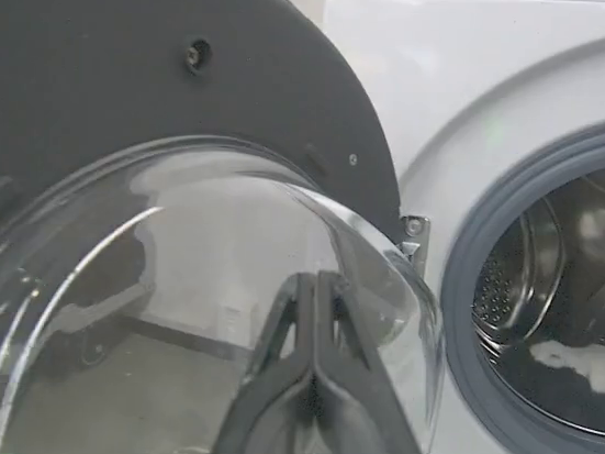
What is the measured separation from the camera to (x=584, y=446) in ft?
1.658

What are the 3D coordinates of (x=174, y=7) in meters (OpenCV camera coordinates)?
(-0.052, -0.087, 0.220)

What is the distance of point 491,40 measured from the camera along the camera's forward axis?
39.1 cm

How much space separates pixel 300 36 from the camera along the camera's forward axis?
27.9 centimetres

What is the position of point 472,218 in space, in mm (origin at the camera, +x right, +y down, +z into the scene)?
(147, -7, 464)

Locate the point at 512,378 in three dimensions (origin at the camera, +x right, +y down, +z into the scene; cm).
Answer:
(24.0, 17.5, 60.0)

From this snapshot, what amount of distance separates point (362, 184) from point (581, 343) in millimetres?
452

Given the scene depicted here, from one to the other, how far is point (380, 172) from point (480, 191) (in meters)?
0.132

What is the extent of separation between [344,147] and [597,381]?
0.472 metres

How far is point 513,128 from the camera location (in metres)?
0.426

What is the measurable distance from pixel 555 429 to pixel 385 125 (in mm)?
356

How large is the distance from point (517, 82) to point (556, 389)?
369 millimetres

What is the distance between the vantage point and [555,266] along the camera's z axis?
2.571ft

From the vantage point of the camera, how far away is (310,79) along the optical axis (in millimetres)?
292

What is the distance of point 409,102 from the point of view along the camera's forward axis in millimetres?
426

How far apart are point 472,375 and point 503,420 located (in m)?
0.053

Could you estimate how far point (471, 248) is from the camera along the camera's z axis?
0.466 meters

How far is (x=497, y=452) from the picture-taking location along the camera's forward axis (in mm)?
498
